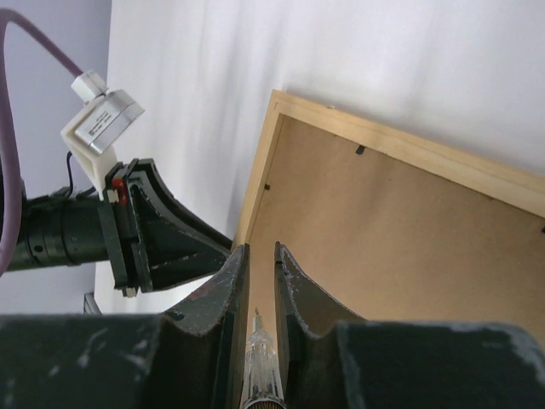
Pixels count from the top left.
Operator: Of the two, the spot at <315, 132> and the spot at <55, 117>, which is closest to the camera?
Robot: spot at <315, 132>
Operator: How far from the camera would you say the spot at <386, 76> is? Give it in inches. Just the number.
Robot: 8
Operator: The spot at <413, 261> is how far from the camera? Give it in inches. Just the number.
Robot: 8
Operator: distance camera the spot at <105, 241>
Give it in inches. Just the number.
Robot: 10
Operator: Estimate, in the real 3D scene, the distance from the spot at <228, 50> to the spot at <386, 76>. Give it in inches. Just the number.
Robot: 7
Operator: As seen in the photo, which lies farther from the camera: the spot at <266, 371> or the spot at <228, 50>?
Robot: spot at <228, 50>
